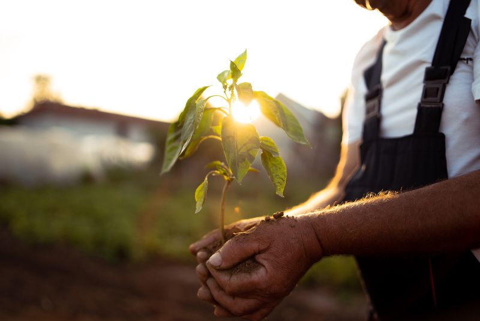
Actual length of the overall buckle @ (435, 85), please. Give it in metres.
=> ~0.064 meters
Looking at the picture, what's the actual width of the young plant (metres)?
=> ~0.206 meters
